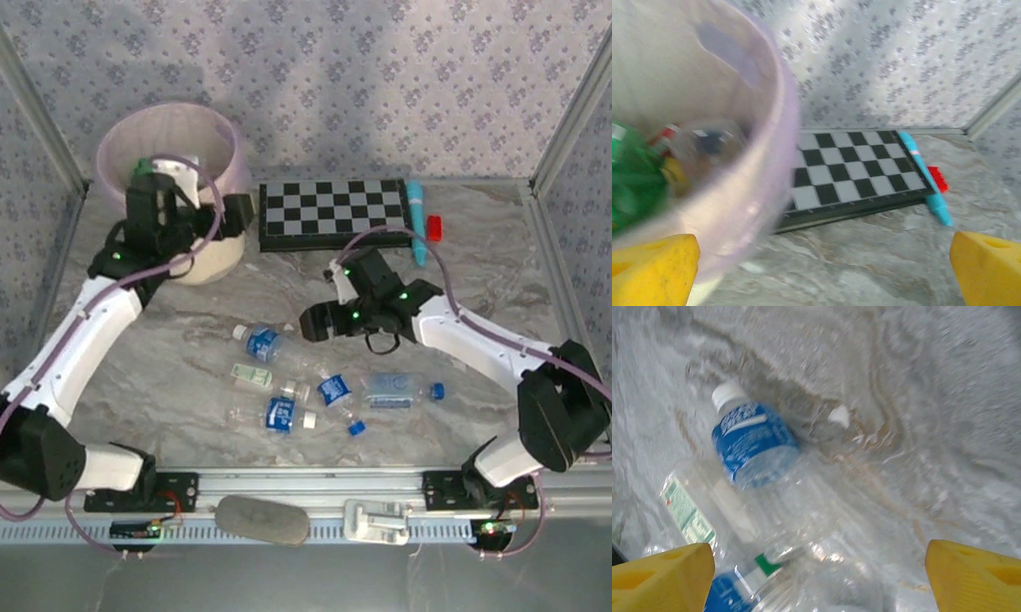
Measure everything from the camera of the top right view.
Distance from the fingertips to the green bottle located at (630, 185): 20.2 cm.
